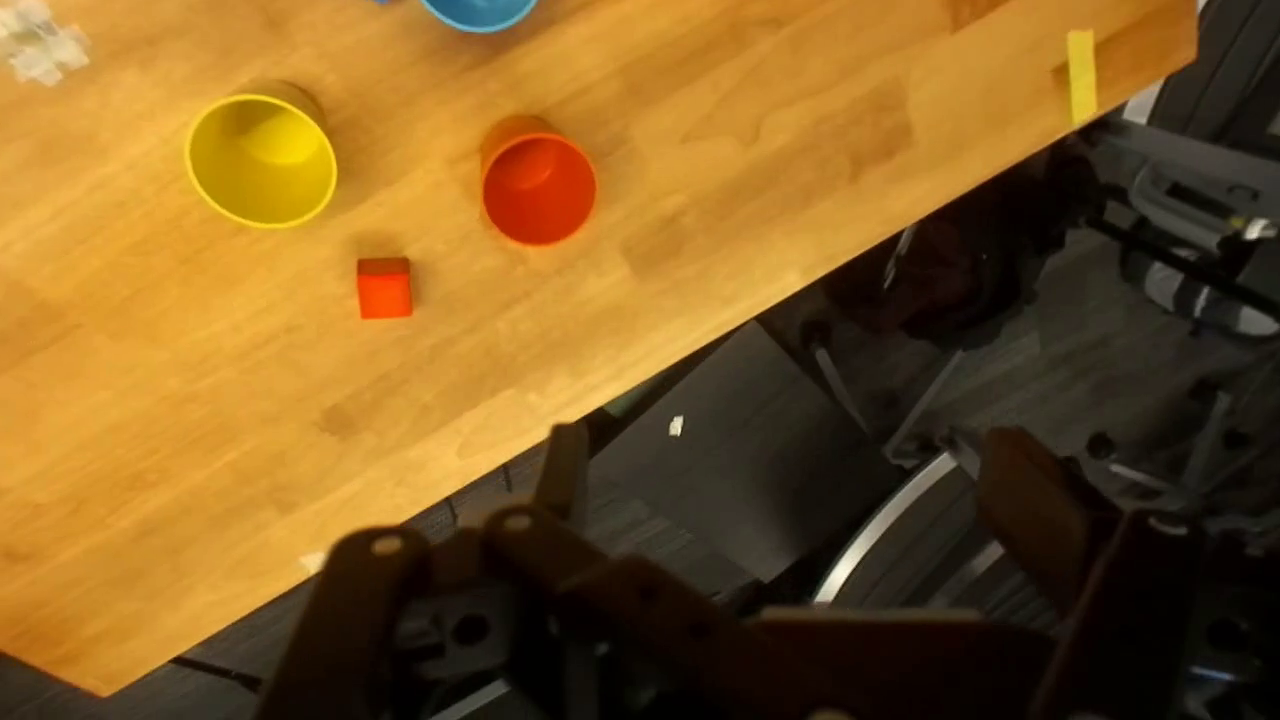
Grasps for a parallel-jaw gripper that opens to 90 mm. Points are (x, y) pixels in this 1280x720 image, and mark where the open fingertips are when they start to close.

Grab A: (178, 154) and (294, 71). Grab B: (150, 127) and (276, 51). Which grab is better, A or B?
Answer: A

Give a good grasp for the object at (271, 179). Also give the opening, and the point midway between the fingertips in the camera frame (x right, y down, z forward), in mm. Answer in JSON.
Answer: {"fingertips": [[186, 111], [344, 183]], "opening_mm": 90, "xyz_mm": [-225, -129, 443]}

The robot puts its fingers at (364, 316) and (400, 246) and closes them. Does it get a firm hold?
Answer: Yes

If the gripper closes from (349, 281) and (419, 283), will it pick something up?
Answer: Yes

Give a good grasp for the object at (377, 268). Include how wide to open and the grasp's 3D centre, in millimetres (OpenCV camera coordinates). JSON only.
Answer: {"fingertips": [[345, 284], [424, 281]], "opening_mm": 57, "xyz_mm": [-196, -62, 560]}

